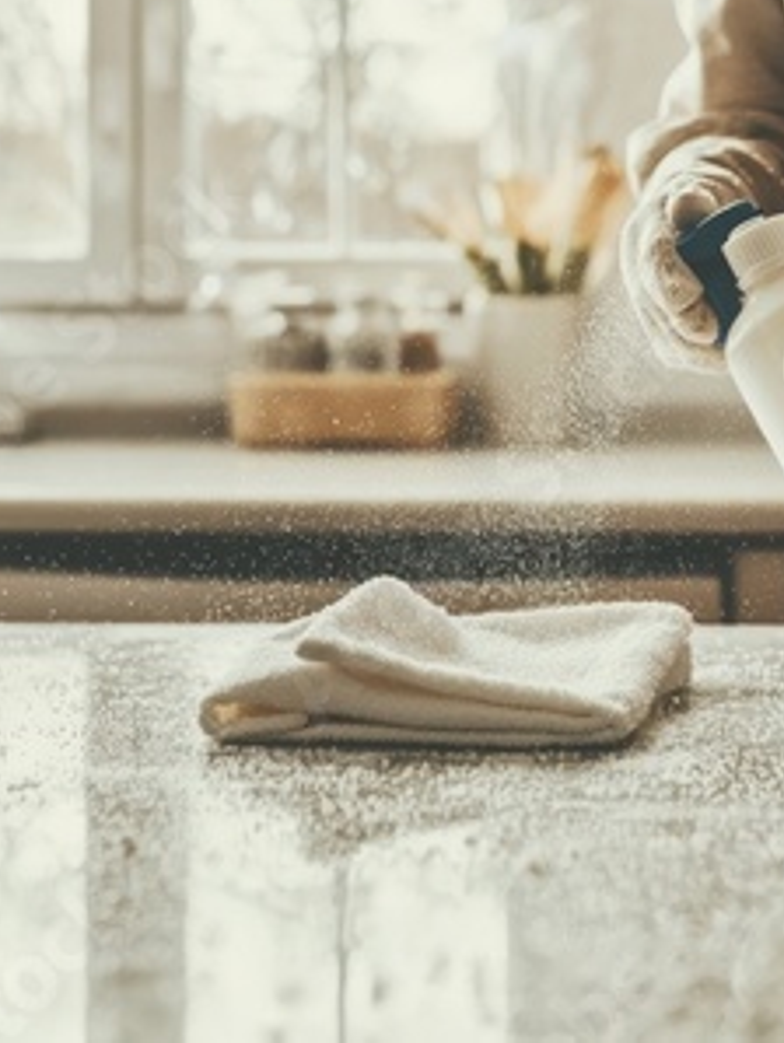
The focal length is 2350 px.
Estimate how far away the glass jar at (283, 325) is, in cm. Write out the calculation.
Opposite edges: (233, 329), (328, 328)
Real span ≈ 11.1 cm
Span in pixels = √((328 − 233)² + (329 − 328)²) = 95 px
Distance from the camera = focal length × real span / span in pixels = 2350 × 11.1 / 95 = 274.6 cm
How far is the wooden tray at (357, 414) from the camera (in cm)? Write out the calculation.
Opposite edges: (228, 411), (458, 408)
Real span ≈ 26.0 cm
Span in pixels = √((458 − 228)² + (411 − 408)²) = 230 px
Distance from the camera = focal length × real span / span in pixels = 2350 × 26.0 / 230 = 265.7 cm
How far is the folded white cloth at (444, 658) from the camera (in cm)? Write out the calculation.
Opposite edges: (235, 658), (692, 667)
Real span ≈ 21.6 cm
Span in pixels = √((692 − 235)² + (667 − 658)²) = 457 px
Distance from the camera = focal length × real span / span in pixels = 2350 × 21.6 / 457 = 111.1 cm
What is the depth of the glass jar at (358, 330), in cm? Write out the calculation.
Opposite edges: (363, 297), (363, 372)
Real span ≈ 8.7 cm
Span in pixels = 372 − 297 = 75 px
Distance from the camera = focal length × real span / span in pixels = 2350 × 8.7 / 75 = 272.6 cm
